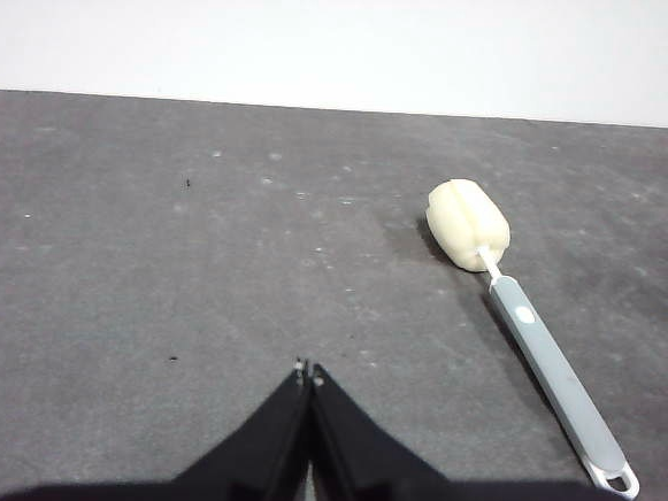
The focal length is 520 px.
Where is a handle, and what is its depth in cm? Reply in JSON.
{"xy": [603, 456], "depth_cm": 25.7}
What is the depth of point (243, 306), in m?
0.342
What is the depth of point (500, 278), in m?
0.366
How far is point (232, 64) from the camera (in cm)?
68.6
